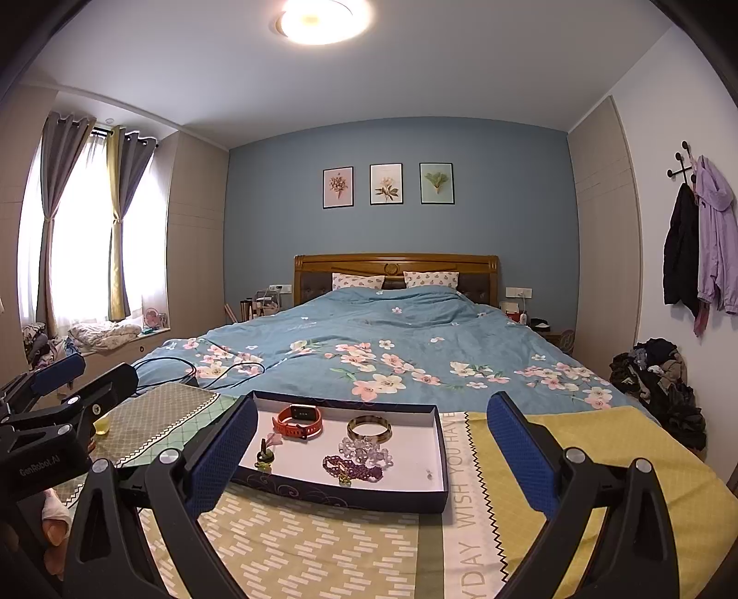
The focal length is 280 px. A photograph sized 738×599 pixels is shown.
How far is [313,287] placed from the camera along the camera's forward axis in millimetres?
2494

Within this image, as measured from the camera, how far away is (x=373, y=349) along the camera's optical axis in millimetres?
977

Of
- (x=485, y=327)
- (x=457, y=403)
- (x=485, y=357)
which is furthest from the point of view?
(x=485, y=327)

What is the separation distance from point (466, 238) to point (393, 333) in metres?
1.488

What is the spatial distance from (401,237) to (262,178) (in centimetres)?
160.9

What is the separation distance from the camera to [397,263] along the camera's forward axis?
2.355 m

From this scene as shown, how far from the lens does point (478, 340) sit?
1203 mm

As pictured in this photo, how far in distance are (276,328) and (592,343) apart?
2.396m

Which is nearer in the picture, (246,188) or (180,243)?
(180,243)

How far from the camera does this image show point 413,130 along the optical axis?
219.2 centimetres

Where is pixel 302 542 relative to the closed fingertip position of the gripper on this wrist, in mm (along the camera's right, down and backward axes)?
(-61, 159, -57)

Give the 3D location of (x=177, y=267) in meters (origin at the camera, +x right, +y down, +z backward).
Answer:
(-1.772, -0.473, -2.142)

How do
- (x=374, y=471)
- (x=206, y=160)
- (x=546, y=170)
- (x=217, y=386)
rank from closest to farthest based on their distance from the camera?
(x=374, y=471) → (x=217, y=386) → (x=546, y=170) → (x=206, y=160)

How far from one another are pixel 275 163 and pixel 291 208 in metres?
0.572

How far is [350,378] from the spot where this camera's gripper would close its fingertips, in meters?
0.574

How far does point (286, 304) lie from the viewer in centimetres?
267.9

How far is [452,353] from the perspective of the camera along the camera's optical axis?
106.5cm

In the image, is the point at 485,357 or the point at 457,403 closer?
the point at 457,403

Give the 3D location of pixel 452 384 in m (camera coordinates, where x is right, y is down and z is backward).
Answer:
(0.225, 0.180, -0.746)

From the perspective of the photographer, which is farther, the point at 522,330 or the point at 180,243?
the point at 180,243

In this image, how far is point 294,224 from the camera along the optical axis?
8.407ft

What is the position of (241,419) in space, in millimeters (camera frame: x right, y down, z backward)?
(-48, 37, -93)

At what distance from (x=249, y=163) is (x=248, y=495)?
322.6cm

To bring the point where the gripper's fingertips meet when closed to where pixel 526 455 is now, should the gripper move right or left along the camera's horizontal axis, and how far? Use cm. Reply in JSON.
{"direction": "right", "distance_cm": 5.0}

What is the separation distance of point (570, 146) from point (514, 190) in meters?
0.889

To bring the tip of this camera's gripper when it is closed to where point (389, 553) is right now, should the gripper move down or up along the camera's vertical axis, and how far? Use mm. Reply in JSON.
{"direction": "down", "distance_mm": 161}

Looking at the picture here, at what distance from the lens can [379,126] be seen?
2.246 metres
